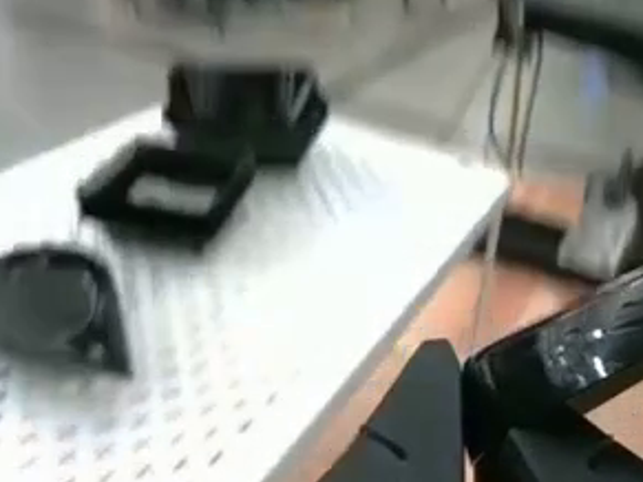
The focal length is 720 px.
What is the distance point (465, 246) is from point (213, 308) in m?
0.134

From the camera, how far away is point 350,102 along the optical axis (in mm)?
3145

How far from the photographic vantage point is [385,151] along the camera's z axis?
1.452ft

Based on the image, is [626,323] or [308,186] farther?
[308,186]

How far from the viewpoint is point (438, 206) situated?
0.388 meters

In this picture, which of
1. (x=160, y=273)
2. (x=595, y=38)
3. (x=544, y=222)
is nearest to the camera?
(x=160, y=273)

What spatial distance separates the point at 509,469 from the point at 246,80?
0.387 metres

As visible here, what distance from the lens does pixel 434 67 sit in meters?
3.587

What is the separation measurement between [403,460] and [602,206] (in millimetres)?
658

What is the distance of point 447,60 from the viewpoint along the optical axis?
12.118 ft

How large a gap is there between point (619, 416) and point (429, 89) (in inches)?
117.91

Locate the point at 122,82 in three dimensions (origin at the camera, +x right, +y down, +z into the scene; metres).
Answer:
(-0.830, -0.670, 3.172)

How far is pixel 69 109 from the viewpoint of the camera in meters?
2.919

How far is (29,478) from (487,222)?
0.258 metres

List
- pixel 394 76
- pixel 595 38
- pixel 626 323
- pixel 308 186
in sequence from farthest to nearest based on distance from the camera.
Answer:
pixel 394 76, pixel 595 38, pixel 308 186, pixel 626 323

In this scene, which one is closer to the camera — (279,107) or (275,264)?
(275,264)

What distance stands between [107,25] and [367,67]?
1363 mm

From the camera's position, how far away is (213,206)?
326 millimetres

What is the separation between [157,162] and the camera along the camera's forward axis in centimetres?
36.8

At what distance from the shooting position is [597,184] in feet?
2.338

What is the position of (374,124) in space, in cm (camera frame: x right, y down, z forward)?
(22.8, -48.0, 297.1)

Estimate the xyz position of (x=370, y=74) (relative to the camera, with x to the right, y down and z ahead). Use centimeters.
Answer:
(24.3, -80.0, 345.1)

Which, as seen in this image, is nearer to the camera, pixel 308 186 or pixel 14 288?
pixel 14 288
